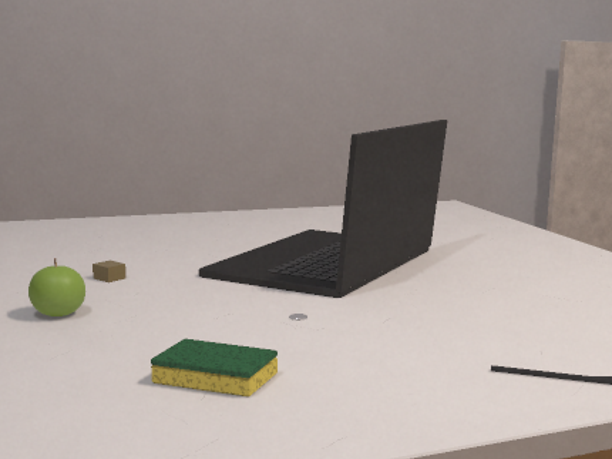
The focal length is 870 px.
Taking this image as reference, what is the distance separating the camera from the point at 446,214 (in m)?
1.740

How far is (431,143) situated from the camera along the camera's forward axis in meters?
1.321

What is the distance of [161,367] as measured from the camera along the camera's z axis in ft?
2.729

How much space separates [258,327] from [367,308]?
6.04 inches

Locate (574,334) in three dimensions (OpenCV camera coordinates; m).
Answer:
(0.313, 0.122, 0.988)

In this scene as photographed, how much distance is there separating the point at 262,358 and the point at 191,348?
0.251ft

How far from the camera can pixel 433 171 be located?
53.21 inches

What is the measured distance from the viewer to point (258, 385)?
819 millimetres

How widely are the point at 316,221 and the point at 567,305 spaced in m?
0.640

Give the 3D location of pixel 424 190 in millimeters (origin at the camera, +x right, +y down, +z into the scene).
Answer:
(183, -61, 1334)

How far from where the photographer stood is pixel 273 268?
4.048 feet

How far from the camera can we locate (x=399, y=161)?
1.217 meters

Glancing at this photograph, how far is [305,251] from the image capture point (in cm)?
134.5

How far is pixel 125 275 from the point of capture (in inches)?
48.14

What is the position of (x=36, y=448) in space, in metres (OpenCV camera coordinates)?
(-0.214, 0.174, 0.703)

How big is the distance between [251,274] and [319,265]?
10.6 centimetres
